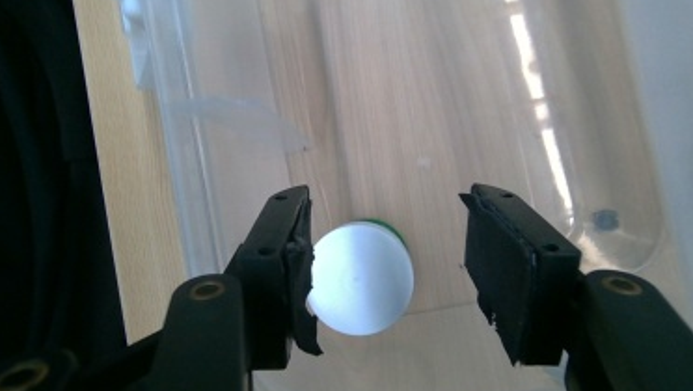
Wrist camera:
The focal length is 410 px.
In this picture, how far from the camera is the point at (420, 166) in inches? about 7.9 in
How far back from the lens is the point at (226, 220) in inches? about 8.3 in
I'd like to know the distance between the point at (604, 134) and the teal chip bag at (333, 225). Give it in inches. I don't see the teal chip bag anywhere in the frame.
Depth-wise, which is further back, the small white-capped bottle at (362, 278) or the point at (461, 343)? the point at (461, 343)
